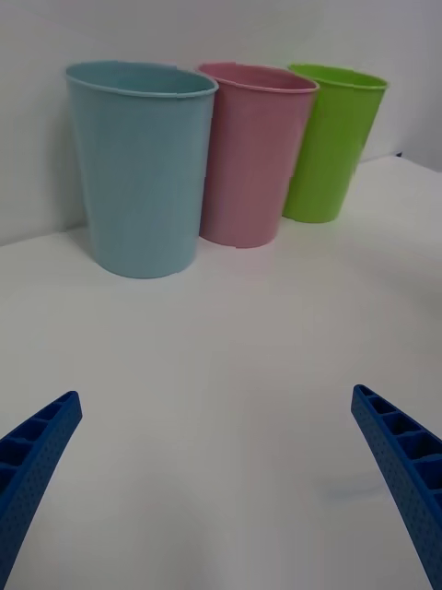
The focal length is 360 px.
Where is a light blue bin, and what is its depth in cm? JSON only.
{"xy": [142, 150], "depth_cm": 37.3}
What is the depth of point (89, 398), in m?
0.324
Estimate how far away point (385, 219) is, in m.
0.698
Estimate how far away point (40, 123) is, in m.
0.452
